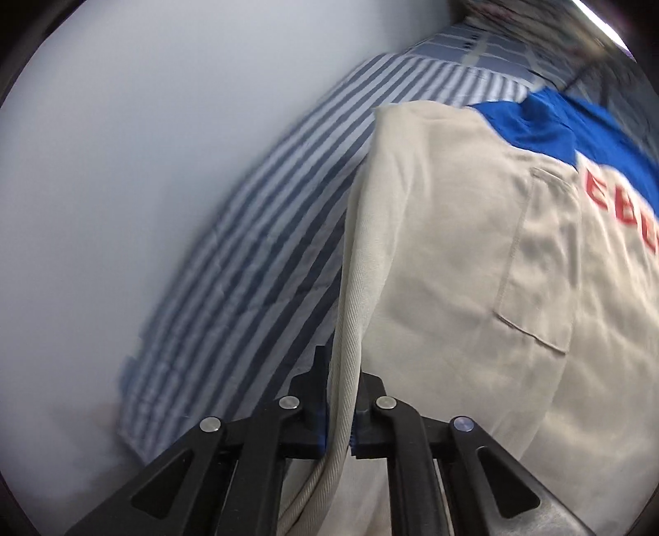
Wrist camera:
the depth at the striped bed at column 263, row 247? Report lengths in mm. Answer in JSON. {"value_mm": 241}
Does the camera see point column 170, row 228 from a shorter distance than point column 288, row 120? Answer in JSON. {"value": true}
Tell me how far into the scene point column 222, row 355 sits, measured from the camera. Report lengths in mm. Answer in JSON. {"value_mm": 216}
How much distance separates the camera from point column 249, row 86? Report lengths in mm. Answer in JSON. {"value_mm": 247}
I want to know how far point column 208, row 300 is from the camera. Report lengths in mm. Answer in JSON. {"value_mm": 237}
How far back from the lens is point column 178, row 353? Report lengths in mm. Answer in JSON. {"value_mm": 227}
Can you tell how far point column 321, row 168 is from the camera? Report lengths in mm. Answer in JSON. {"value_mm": 256}
